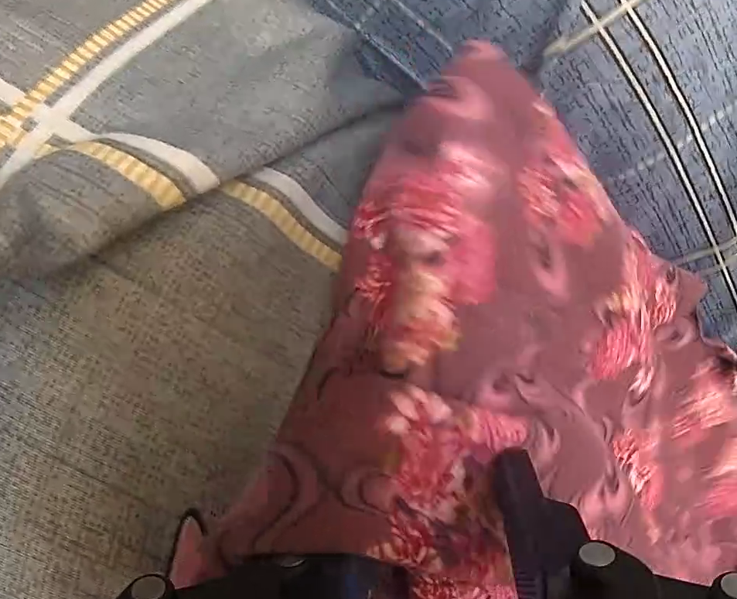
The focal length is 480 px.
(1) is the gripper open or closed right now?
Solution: it looks open, with its dark parts spread apart along the bottom edge.
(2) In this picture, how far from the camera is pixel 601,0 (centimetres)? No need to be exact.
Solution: 15
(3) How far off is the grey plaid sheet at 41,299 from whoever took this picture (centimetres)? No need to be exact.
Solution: 9
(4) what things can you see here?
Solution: a pink floral cloth, grey and blue plaid fabric, black gripper parts
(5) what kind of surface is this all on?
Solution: plaid bedding, probably a bed
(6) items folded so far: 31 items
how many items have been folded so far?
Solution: 31 items
